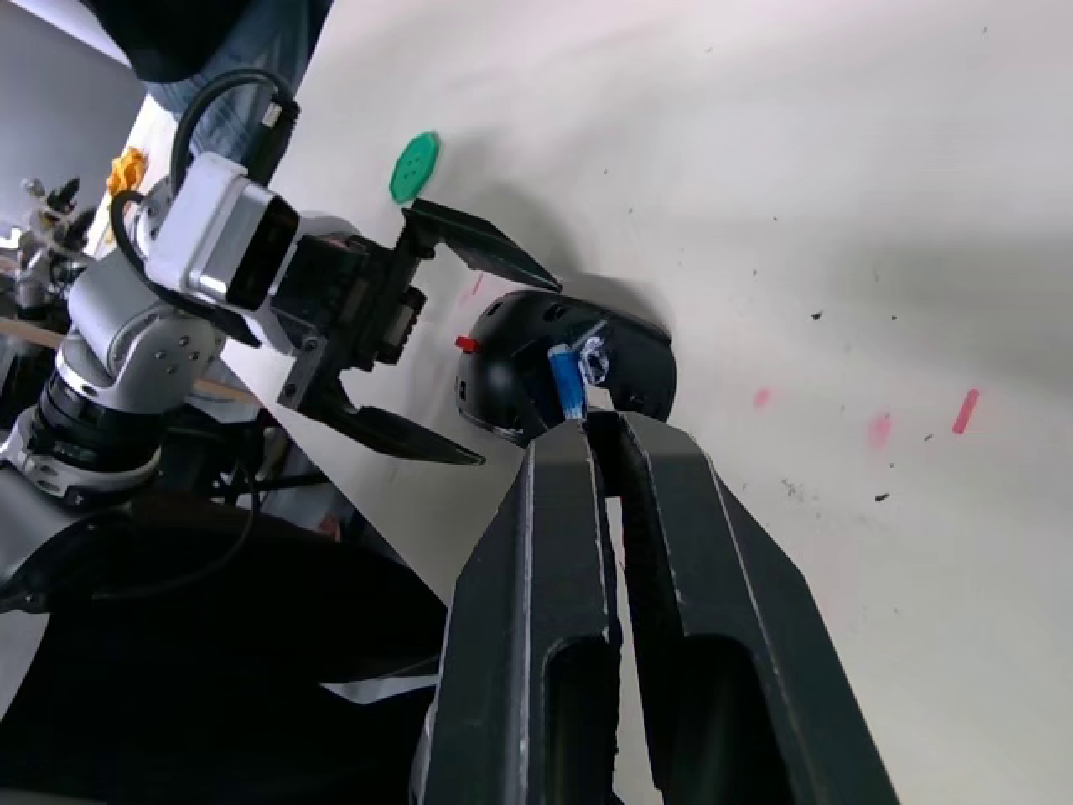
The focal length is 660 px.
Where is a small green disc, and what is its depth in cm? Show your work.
Position in the image: (414, 166)
Opposite edges: (397, 202), (432, 131)
Span in pixels = sqrt((432 - 397)^2 + (202 - 131)^2) = 79 px
Real span: about 4.8 cm
Distance from the camera = focal length * real span / span in pixels = 660 * 4.8 / 79 = 40.1 cm
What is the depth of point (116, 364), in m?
0.297
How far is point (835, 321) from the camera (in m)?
0.186
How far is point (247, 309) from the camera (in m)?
0.238
